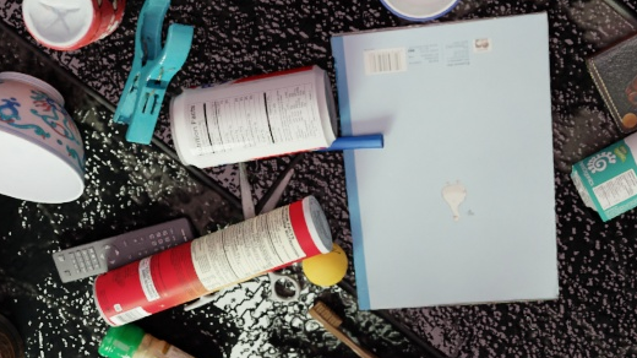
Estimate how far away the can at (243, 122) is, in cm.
95.8
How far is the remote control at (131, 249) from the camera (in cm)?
104.3
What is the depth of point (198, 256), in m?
0.97
